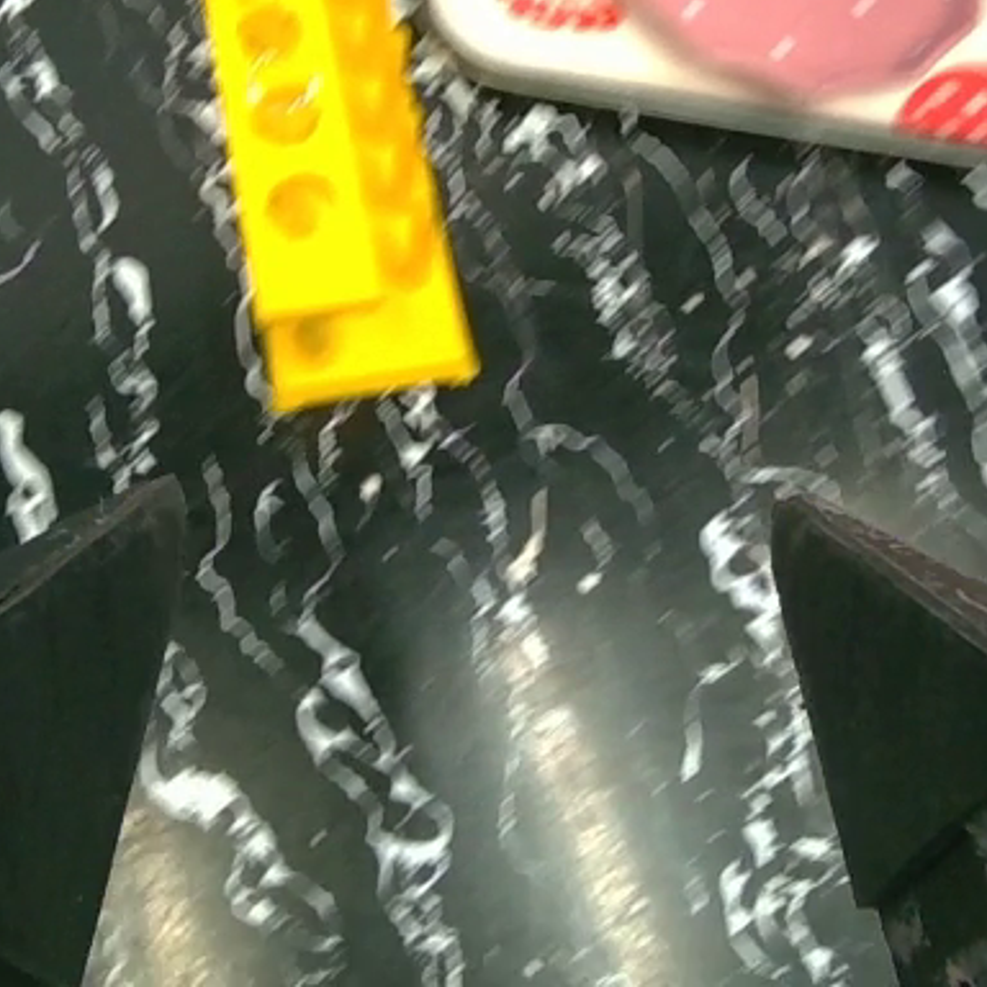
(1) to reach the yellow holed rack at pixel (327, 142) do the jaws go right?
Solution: No.
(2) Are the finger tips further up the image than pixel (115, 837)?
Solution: Yes.
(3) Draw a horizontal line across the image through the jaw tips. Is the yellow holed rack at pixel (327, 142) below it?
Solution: No.
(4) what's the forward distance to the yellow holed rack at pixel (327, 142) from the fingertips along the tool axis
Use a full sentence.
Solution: Only counting the approach direction, the yellow holed rack at pixel (327, 142) is forward of the fingertip plane by 182 mm.
